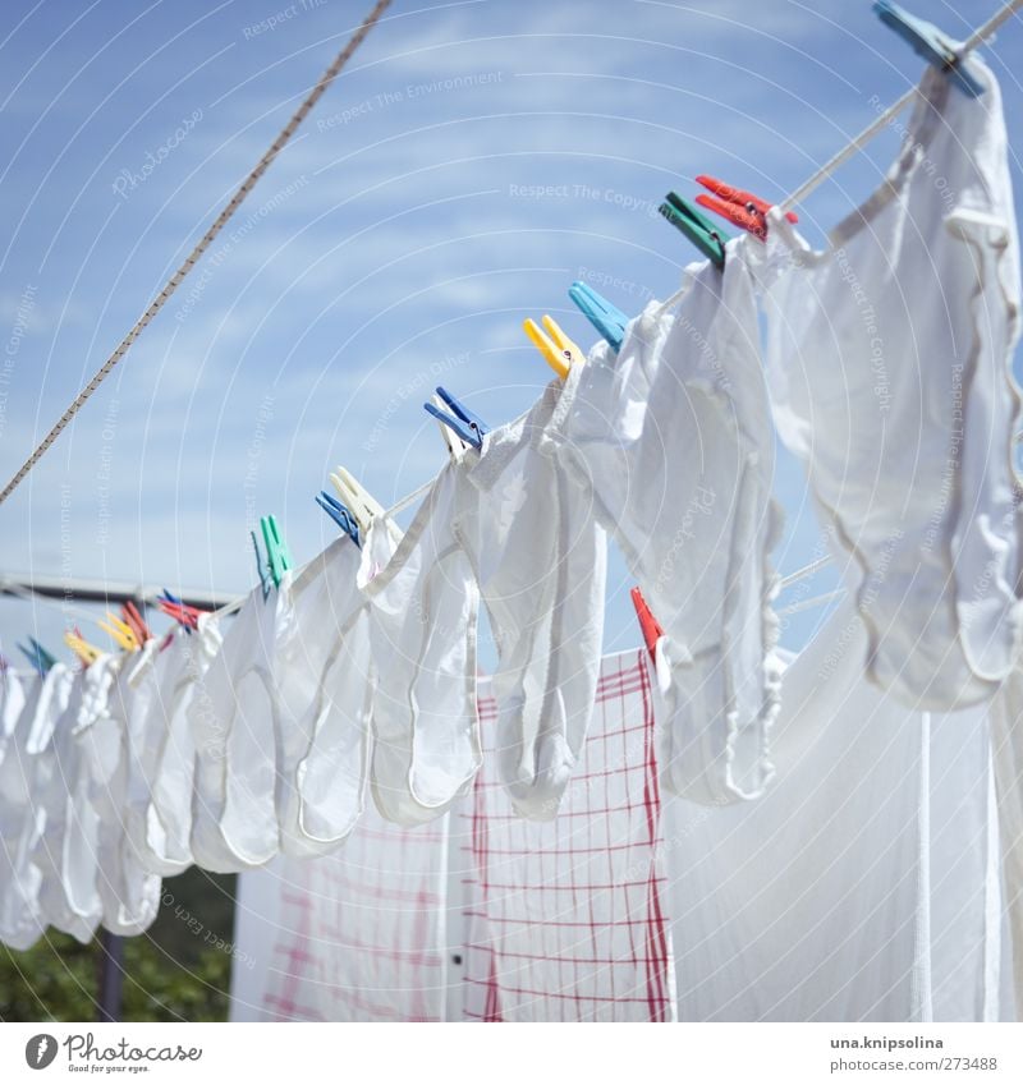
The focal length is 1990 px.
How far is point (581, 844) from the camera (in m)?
1.895
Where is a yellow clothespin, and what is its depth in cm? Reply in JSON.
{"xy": [361, 502], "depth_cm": 163.0}
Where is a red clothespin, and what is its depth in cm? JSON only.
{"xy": [738, 206], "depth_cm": 116.9}
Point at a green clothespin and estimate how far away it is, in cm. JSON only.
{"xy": [696, 228], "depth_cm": 118.2}
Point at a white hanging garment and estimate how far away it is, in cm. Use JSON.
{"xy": [695, 520], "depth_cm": 120.2}
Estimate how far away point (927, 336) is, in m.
1.048
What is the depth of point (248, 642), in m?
1.719
